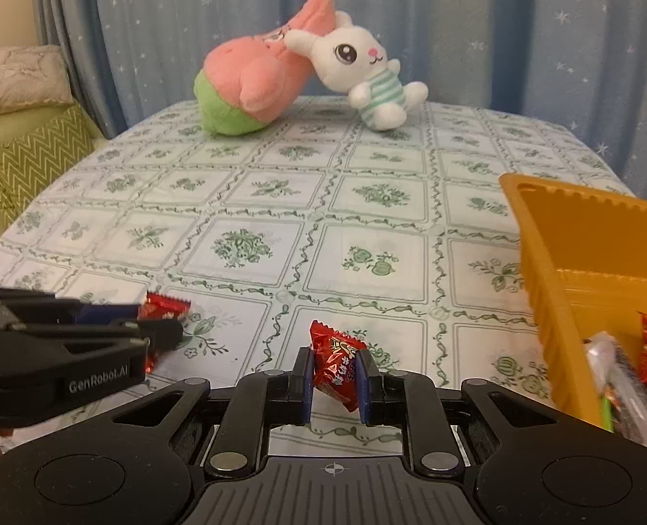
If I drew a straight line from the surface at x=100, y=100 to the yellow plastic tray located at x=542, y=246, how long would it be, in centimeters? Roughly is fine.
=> 142 centimeters
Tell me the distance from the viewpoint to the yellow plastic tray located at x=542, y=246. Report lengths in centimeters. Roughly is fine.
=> 17 centimeters
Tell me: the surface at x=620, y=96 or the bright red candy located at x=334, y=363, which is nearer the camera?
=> the bright red candy located at x=334, y=363
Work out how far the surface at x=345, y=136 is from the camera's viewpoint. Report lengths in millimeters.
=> 447 millimeters
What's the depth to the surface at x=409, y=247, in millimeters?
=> 269 millimeters
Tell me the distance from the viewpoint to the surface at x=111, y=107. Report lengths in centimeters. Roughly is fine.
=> 109 centimeters
